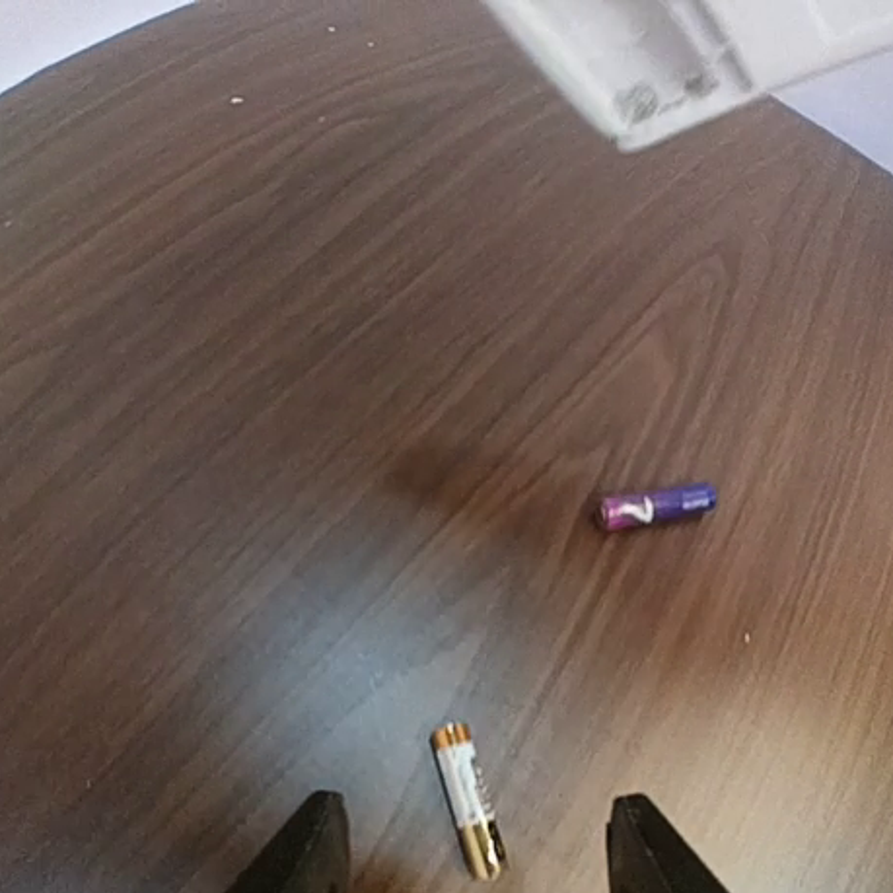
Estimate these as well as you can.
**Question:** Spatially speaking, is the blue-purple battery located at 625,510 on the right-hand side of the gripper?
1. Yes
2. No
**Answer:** 1

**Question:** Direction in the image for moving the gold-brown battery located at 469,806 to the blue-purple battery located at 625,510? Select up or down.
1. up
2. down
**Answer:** 1

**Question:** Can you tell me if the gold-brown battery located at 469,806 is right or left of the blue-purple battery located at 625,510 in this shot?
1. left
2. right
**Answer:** 1

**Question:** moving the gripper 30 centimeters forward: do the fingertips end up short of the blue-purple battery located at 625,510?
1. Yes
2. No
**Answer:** 2

